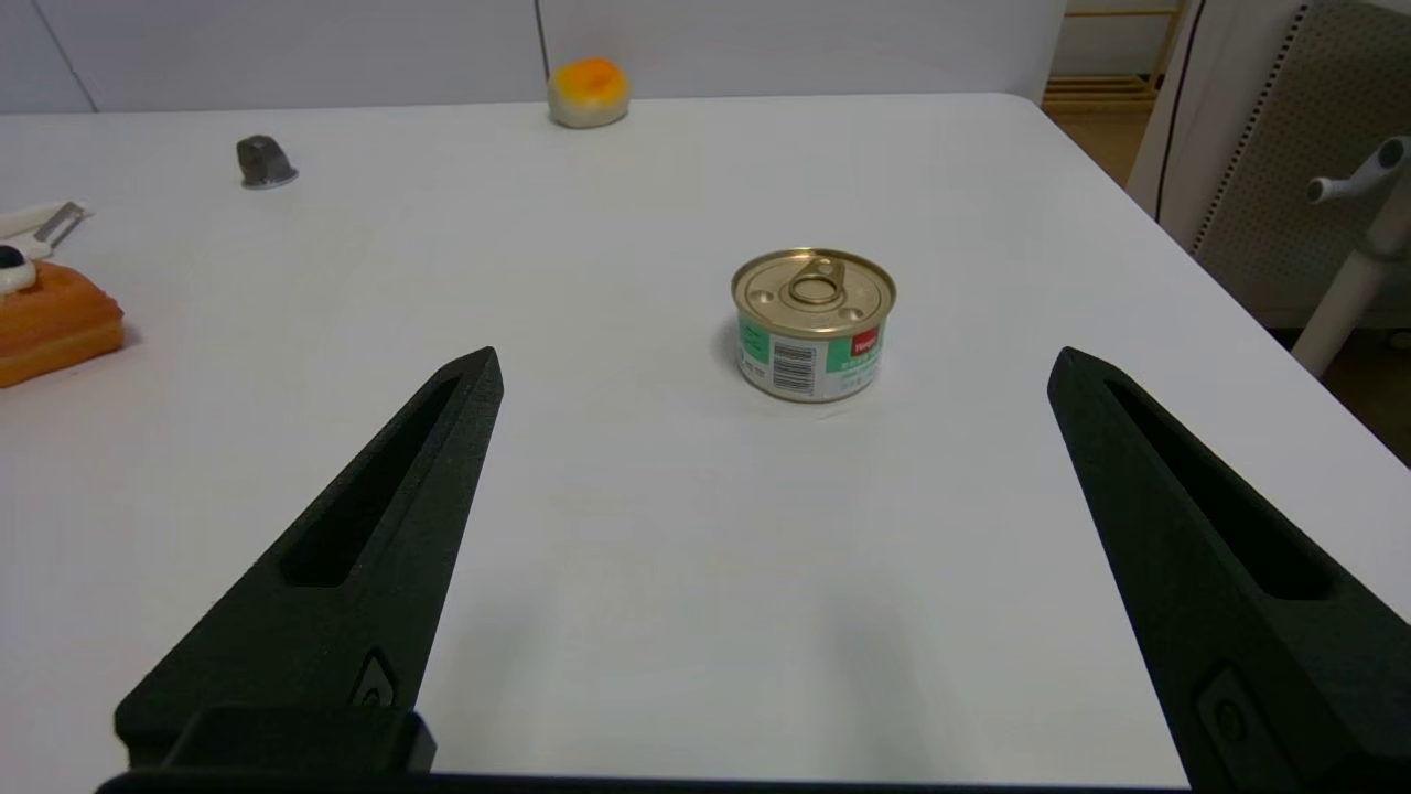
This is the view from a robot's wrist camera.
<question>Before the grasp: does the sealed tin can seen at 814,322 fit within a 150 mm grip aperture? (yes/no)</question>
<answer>yes</answer>
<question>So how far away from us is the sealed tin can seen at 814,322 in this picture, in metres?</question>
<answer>It's roughly 0.296 m from the lens.</answer>
